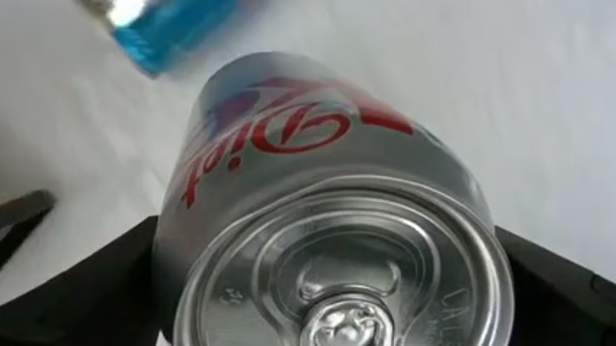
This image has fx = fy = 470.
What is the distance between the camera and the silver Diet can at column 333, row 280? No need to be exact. approx. 0.08 m
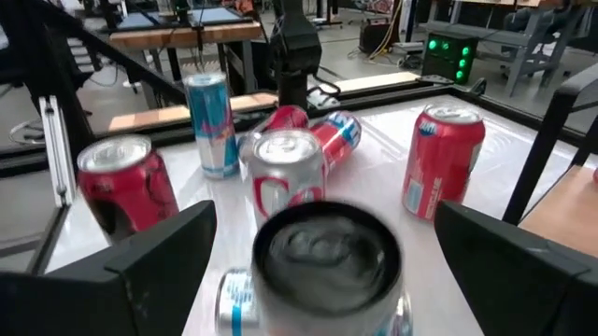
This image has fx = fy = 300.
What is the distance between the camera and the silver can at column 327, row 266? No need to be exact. approx. 0.11 m
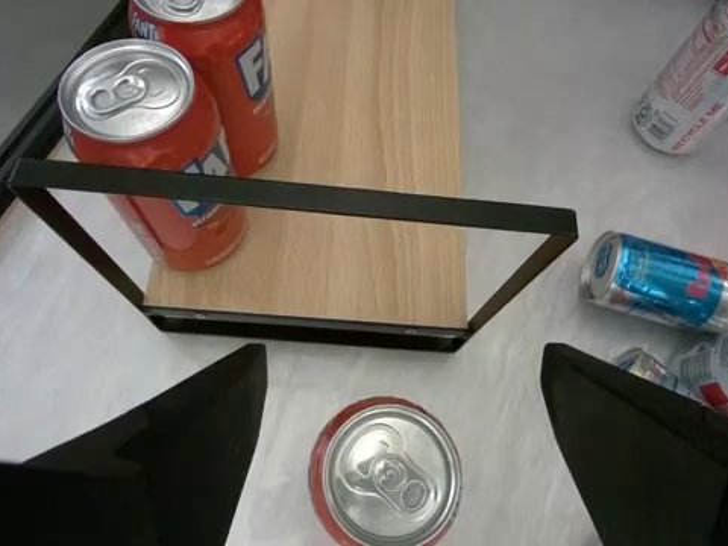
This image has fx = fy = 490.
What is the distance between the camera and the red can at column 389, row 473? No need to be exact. approx. 0.19 m
